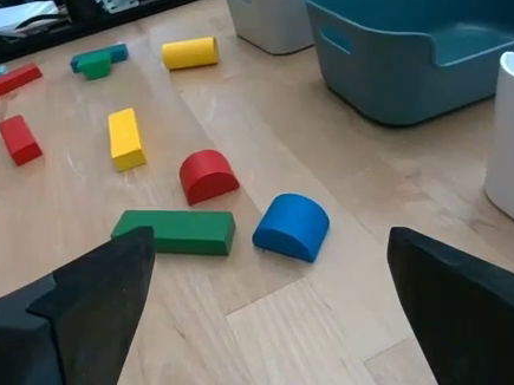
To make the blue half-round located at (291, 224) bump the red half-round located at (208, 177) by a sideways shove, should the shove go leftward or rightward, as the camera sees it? leftward
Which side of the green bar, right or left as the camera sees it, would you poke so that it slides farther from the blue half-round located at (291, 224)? right
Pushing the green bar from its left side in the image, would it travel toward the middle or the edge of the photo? the middle
